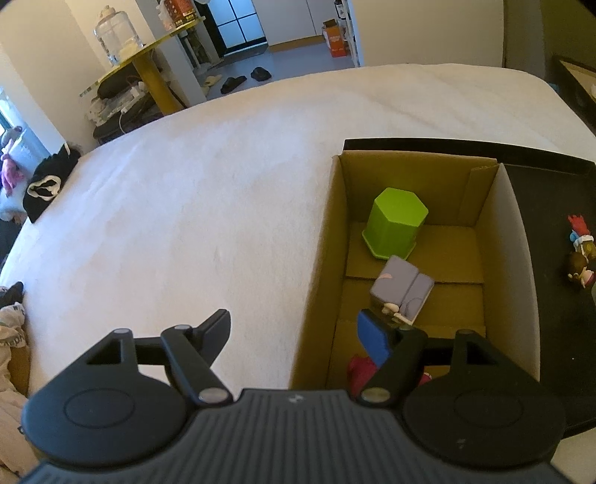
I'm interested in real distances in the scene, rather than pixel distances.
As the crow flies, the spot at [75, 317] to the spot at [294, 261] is 38.8 centimeters.
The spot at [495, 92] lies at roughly 39.3 centimeters from the camera.
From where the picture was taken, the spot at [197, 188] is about 43.3 centimeters away.
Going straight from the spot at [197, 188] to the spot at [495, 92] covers 62.4 centimeters.
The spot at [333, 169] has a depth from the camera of 21.6 centimeters.
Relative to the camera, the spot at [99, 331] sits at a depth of 31.9 centimeters.
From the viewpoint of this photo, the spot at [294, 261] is 30.2 centimeters away.
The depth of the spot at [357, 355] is 20.3 centimeters.
